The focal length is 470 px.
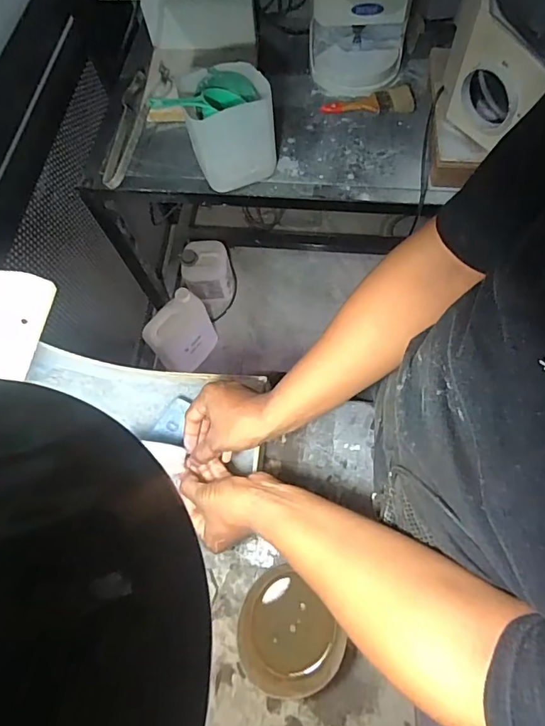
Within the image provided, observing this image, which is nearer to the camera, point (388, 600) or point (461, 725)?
point (461, 725)

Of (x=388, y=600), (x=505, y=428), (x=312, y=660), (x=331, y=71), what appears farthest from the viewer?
(x=331, y=71)

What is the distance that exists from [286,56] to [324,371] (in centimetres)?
96.0

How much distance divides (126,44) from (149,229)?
20.33 inches

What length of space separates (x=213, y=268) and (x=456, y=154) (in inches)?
32.05

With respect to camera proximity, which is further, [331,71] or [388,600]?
[331,71]

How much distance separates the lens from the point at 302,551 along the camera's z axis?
0.45m

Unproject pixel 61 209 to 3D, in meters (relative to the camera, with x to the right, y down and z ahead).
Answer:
(-0.572, -0.433, 1.268)

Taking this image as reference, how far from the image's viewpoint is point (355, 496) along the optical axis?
0.68 m

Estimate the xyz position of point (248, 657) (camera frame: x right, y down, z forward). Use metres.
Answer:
(-0.022, 0.312, 0.572)

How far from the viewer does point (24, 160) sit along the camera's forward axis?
1291mm

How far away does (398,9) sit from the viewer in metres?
0.80

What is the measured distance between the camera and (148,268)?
119.7cm

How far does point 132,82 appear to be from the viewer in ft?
3.09

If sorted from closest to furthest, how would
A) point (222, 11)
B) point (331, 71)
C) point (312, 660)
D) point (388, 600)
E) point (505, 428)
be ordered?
point (505, 428), point (388, 600), point (312, 660), point (222, 11), point (331, 71)

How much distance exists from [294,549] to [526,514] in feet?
0.75

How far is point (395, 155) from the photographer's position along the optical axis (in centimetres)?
87.7

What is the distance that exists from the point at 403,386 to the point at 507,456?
11.7 centimetres

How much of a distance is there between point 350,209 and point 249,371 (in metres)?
0.77

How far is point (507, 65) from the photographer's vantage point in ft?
2.03

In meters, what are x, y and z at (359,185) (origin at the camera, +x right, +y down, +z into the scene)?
(0.171, -0.352, 0.857)

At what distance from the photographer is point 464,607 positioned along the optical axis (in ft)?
1.17

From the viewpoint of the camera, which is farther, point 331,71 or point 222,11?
point 331,71
